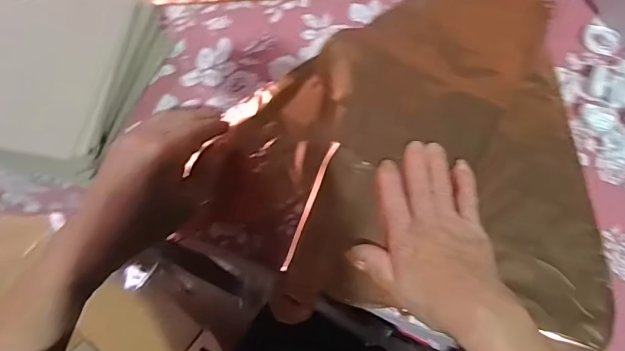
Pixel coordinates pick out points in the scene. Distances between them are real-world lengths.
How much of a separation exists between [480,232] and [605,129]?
169 mm

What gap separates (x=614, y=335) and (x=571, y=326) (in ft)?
0.123

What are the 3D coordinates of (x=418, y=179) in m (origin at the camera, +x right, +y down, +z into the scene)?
(0.098, 0.004, 0.391)

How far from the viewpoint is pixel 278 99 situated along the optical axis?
1.489 feet

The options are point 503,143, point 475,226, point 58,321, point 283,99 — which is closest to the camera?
point 58,321

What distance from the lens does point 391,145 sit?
42.0 centimetres

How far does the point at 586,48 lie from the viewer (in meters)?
0.432

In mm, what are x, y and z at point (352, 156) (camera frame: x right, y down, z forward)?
(39, -19, 417)

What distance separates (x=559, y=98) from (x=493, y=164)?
100 mm

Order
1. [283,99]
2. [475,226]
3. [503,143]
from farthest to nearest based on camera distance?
1. [283,99]
2. [503,143]
3. [475,226]

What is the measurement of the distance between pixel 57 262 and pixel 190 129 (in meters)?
0.125

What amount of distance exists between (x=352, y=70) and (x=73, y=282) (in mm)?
298

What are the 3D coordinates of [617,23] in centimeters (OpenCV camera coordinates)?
(32.4, -16.2, 42.7)

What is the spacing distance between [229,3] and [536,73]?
34.0 cm

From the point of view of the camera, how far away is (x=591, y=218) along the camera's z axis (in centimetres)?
37.5

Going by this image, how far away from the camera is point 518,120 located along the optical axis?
0.410m

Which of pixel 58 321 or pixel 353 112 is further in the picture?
pixel 353 112

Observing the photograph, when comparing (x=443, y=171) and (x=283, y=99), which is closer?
(x=443, y=171)

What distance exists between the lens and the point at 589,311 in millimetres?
348

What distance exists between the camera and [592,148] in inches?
15.66

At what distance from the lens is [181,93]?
462mm

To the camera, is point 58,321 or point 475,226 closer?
point 58,321

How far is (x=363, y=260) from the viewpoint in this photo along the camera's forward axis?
373 mm
